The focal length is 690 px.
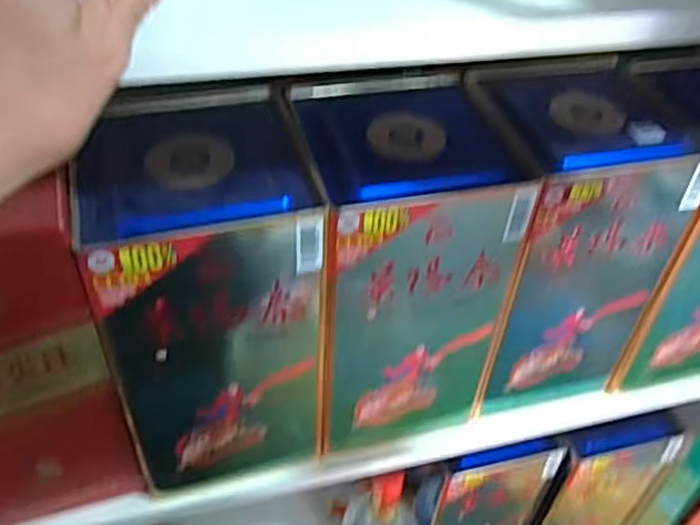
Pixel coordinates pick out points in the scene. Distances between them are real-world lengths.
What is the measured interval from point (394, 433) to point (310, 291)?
20.4 cm

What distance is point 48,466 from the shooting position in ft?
1.661

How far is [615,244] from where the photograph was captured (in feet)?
1.667

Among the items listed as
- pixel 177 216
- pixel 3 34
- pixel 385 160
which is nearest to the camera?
pixel 3 34

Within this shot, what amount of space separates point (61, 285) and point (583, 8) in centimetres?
31.9

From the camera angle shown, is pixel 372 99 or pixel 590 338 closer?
pixel 372 99

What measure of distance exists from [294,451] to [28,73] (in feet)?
1.341

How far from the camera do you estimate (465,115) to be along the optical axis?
1.631ft

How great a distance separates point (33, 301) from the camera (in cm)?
38.9

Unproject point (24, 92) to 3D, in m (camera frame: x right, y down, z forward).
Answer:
(-0.113, -0.059, 0.245)

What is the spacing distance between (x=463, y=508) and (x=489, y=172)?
46.7cm

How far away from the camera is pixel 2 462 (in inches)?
19.20

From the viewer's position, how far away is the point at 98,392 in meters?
0.461

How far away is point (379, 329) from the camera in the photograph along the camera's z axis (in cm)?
49.2

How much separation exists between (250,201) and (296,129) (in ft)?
0.259

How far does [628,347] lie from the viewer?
61.0cm

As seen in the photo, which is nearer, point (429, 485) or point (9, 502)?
point (9, 502)

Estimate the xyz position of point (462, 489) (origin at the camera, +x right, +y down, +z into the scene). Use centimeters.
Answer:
(12.0, 24.1, 73.3)

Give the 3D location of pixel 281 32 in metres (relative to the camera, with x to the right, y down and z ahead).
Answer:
(-0.038, -0.128, 0.386)

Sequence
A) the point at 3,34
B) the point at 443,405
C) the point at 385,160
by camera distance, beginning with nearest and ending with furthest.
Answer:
the point at 3,34 < the point at 385,160 < the point at 443,405

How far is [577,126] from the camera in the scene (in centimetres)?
49.3

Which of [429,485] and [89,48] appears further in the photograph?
[429,485]

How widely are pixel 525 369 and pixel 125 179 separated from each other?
0.365m
